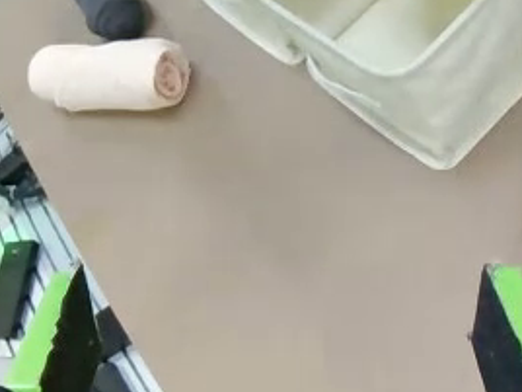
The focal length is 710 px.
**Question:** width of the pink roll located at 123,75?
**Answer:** 7.7 cm

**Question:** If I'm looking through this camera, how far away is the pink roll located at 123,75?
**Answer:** 78.2 cm

